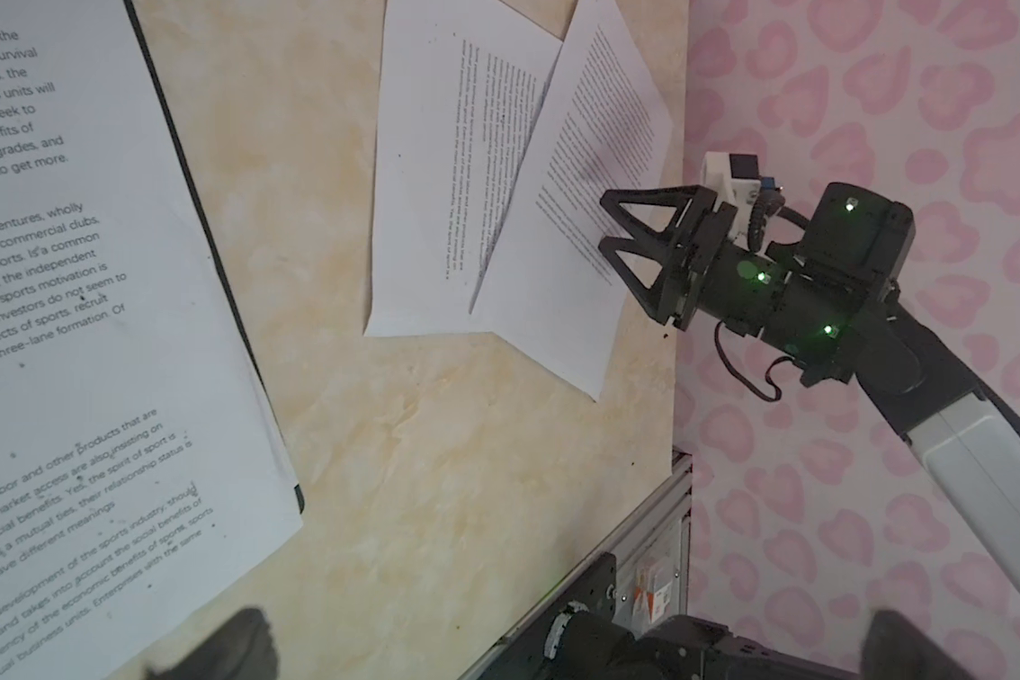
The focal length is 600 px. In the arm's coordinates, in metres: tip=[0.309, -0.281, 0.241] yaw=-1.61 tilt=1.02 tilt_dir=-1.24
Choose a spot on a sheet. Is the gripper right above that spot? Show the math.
Sheet: at (4, 466)
Going straight down, the gripper lands at: (22, 400)
Gap right in the image ≈ -0.007 m
Gap up in the image ≈ -0.021 m
Image right, in the arm's axes = (cos(yaw), sin(yaw)) = (cos(-1.61), sin(-1.61)) = (-0.039, -0.999)
Image up, in the arm's axes = (-sin(yaw), cos(yaw)) = (0.999, -0.039)
Move = gap right · image right + gap up · image up = -0.007 · (-0.039, -0.999) + (-0.021) · (0.999, -0.039) = (-0.021, 0.008) m
Goal = tip + move = (0.309, -0.281) + (-0.021, 0.008) = (0.288, -0.273) m
Length of the move = √((-0.021)² + 0.008²) = 0.022 m
Lined up (within 0.02 m)? 0.022 ≥ 0.02, so no
